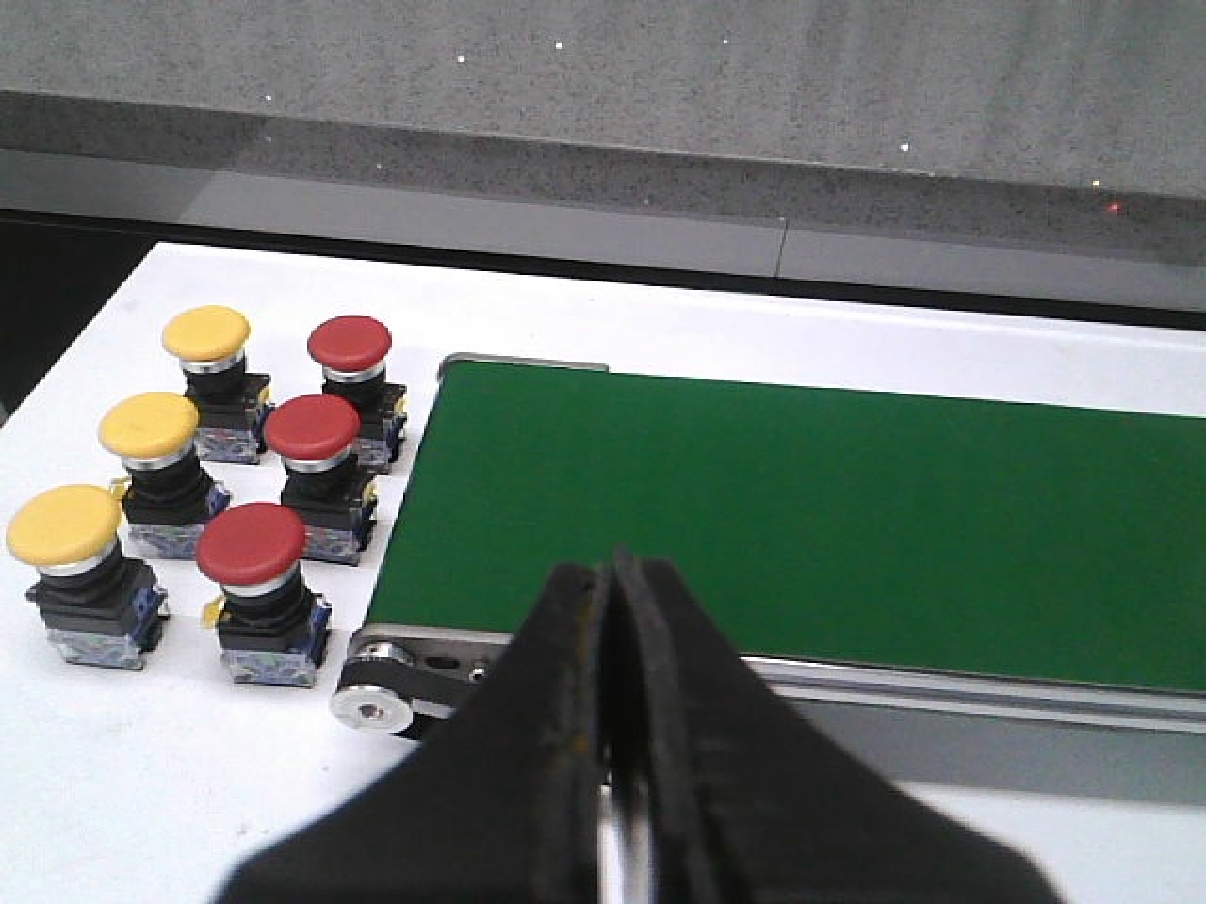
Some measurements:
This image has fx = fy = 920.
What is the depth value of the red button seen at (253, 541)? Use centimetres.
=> Somewhere near 34.1 cm.
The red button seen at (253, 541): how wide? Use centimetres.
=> Probably around 3.7 cm.
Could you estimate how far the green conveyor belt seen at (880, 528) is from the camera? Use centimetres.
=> That's 36.6 cm.
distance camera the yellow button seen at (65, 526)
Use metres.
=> 0.340 m.
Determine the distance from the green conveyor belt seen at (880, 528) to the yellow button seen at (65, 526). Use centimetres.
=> Just about 30.7 cm.
